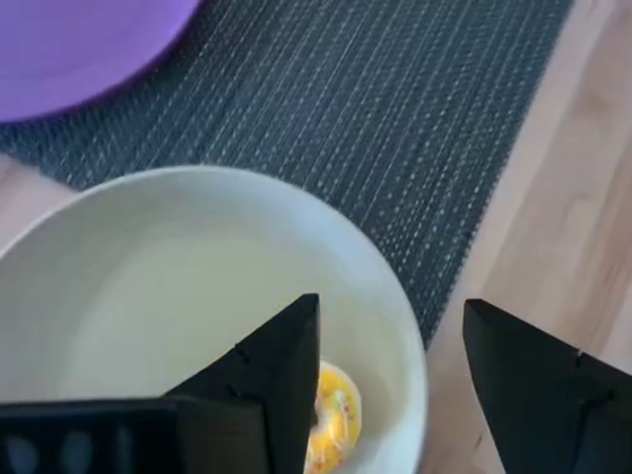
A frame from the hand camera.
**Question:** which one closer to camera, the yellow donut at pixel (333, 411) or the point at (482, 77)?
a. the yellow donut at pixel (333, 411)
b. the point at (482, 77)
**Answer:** a. the yellow donut at pixel (333, 411)

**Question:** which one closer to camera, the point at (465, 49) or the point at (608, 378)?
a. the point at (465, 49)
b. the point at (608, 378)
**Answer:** b. the point at (608, 378)

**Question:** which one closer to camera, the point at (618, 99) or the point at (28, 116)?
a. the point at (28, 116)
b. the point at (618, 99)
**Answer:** a. the point at (28, 116)

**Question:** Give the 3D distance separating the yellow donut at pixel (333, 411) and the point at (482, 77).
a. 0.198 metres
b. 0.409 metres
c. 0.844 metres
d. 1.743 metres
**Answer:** a. 0.198 metres

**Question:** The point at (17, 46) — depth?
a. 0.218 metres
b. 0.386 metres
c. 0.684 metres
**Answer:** a. 0.218 metres

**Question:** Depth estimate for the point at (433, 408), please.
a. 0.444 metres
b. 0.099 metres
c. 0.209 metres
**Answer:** c. 0.209 metres

